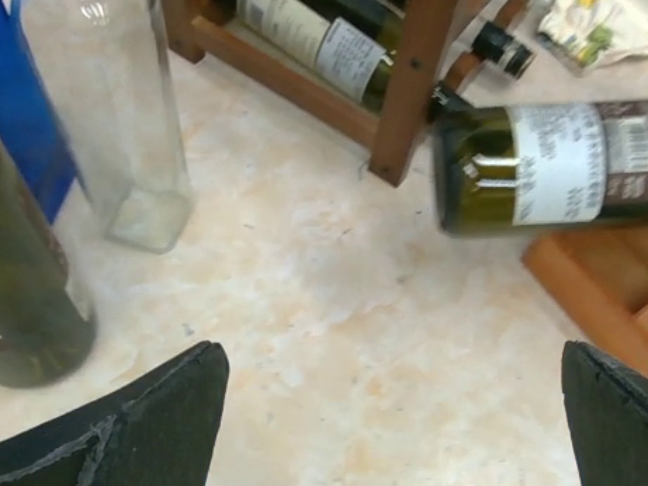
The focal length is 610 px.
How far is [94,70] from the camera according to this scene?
306 millimetres

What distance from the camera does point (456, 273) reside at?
0.456 metres

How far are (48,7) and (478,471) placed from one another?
0.348 metres

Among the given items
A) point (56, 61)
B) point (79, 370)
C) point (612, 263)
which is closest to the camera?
point (56, 61)

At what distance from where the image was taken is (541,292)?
1.487 ft

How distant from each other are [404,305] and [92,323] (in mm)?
206

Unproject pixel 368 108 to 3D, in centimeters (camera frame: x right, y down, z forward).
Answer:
(3.8, -10.8, 49.9)

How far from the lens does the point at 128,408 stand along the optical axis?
10.1 cm

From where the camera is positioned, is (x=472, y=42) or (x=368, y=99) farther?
(x=472, y=42)

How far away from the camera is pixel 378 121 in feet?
1.535

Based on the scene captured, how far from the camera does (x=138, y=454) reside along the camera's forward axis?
3.96 inches

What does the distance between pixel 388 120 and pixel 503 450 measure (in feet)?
0.800

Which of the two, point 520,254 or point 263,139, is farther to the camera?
point 263,139

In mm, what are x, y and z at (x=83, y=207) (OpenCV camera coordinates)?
(-170, -25, 456)

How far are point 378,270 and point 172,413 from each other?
13.55 inches

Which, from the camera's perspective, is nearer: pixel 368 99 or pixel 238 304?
pixel 238 304

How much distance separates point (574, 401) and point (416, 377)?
0.286 metres

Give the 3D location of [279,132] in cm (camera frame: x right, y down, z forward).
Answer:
(-3.5, -8.9, 51.0)

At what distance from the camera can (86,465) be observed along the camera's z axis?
8.5 centimetres

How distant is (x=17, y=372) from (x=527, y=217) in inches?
11.57

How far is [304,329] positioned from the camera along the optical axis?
1.385 ft

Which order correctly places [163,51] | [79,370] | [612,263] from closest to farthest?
[163,51] → [79,370] → [612,263]

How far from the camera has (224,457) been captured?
1.228ft
